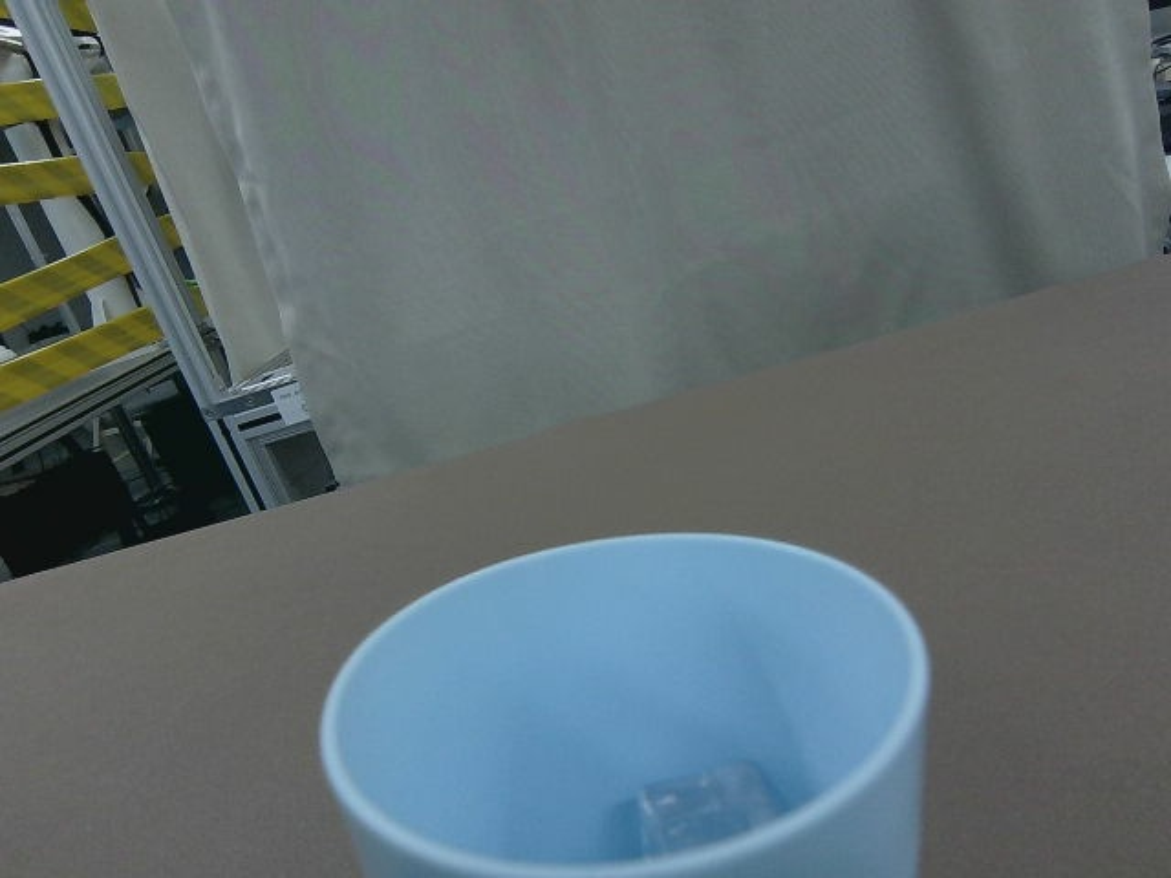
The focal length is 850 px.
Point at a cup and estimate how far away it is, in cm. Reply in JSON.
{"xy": [505, 727], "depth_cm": 17.3}
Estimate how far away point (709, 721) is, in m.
0.179
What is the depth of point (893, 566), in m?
0.259
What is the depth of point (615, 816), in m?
0.180
